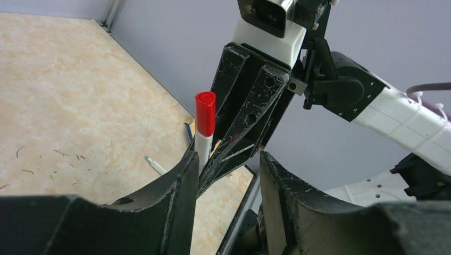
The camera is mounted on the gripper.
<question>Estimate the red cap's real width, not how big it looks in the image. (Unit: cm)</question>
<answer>Approximately 1.2 centimetres.</answer>
